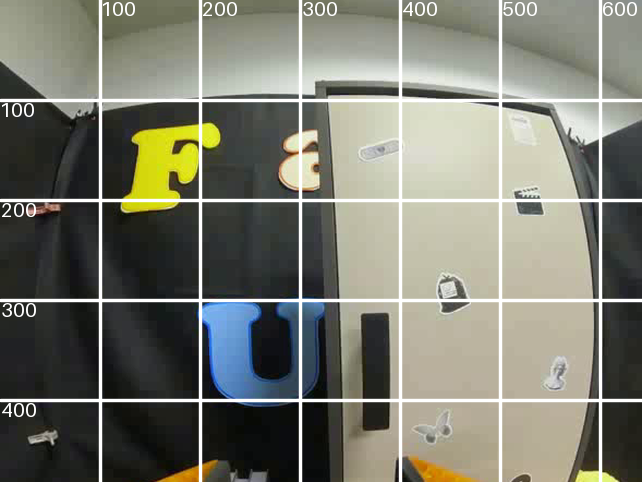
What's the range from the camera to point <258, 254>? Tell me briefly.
Estimated at 87.1 centimetres.
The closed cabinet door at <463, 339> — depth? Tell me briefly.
The camera is 36.5 centimetres from the closed cabinet door at <463, 339>.
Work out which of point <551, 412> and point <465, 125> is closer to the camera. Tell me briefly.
point <551, 412>
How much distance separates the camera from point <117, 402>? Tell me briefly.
It's 72.2 centimetres away.
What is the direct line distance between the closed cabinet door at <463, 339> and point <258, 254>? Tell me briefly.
60.6 centimetres or so.
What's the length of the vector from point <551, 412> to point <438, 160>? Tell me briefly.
The distance is about 41.1 centimetres.
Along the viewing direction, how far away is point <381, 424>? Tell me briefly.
Depth: 32.0 centimetres.
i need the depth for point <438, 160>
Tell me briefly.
About 42.7 centimetres.
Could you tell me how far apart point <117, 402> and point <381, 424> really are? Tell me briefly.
Around 77.6 centimetres, point to point.
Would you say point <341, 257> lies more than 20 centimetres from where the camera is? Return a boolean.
True
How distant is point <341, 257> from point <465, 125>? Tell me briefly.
Best guess: 28.3 centimetres.
